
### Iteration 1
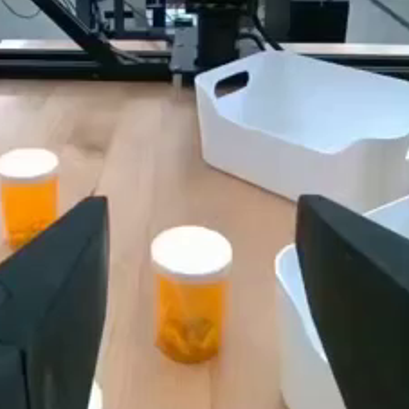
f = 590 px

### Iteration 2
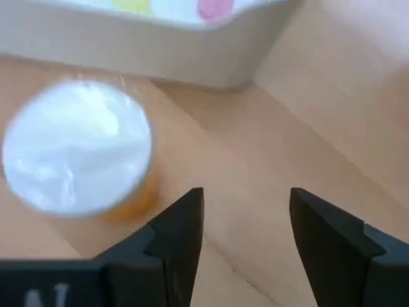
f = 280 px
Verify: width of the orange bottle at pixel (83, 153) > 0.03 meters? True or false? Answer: true
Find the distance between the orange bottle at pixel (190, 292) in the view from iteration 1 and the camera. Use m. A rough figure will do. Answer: Close to 0.32 meters.
